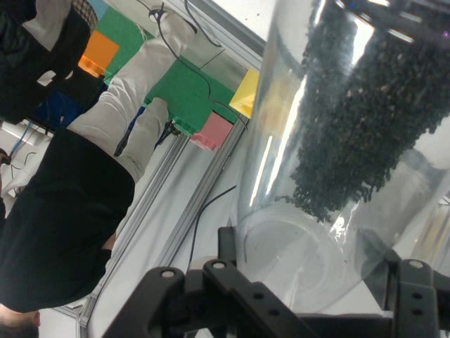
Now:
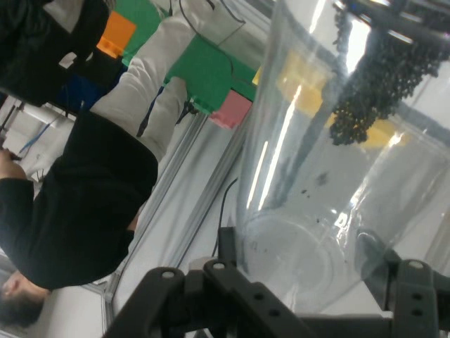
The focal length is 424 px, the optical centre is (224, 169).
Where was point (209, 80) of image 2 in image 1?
[190, 102]
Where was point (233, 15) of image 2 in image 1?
[209, 39]
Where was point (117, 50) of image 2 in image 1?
[98, 69]
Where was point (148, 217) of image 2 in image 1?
[127, 237]
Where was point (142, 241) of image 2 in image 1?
[120, 262]
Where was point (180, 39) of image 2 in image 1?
[162, 61]
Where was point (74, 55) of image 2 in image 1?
[53, 74]
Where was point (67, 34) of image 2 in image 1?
[46, 52]
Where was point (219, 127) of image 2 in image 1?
[200, 148]
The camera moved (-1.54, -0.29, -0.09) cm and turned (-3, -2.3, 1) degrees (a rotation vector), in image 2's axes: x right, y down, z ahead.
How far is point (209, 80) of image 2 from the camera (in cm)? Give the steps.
In image 1: (190, 102)
Lens distortion: small
With the camera's turn undone = (190, 102) rotated by (3, 2.3, -1) degrees = (205, 80)
Disparity in x = 205 - 209 = -4 px, too small to triangulate
Estimated depth ≈ 239.6 cm
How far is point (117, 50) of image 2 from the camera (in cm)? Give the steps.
In image 1: (98, 69)
Lens distortion: small
With the camera's turn undone = (98, 69) rotated by (3, 2.3, -1) degrees = (113, 49)
Disparity in x = 113 - 117 = -4 px, too small to triangulate
Estimated depth ≈ 222.0 cm
